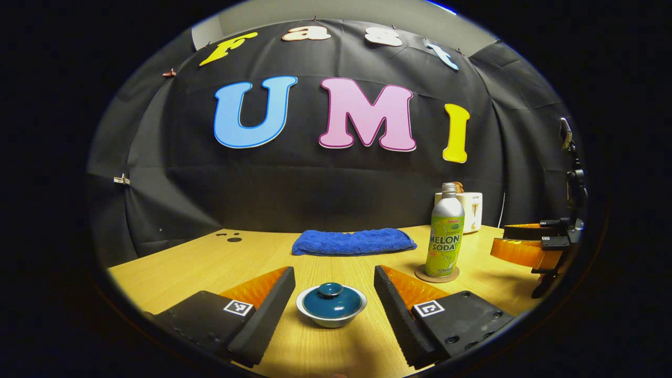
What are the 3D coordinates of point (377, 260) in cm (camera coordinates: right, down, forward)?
(8.9, 17.7, 36.0)

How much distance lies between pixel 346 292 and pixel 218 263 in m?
0.341

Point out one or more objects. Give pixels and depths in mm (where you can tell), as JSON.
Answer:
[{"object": "small white teacup", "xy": [332, 323]}, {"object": "wooden table", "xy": [210, 258], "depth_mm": 315}, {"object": "folded blue towel", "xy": [352, 241], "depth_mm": 441}, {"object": "bottle", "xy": [446, 239], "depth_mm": 224}]

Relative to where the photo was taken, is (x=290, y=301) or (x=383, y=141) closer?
(x=290, y=301)

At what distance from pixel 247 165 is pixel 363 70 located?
0.667 metres

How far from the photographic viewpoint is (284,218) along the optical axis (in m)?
0.626

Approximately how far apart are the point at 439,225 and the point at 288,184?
509 millimetres

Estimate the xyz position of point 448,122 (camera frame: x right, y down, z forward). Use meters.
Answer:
(0.505, -0.370, 0.599)

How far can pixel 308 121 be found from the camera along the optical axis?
561mm

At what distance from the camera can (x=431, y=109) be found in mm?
587

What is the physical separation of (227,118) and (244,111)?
3.08 inches

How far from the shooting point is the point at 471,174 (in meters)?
0.638

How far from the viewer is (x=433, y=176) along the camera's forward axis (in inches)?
25.02

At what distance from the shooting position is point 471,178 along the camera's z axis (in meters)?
0.641

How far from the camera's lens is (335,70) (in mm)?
543

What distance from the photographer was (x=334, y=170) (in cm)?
60.0

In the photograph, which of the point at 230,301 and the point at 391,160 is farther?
the point at 391,160
